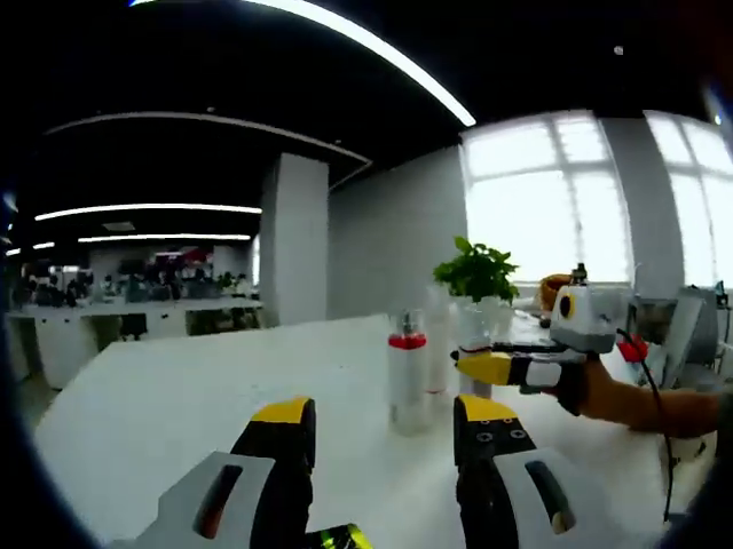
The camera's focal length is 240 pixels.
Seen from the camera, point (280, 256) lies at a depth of 8.4 ft.
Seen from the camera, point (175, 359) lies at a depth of 1.5 ft.
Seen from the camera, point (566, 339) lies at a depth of 0.6 ft.
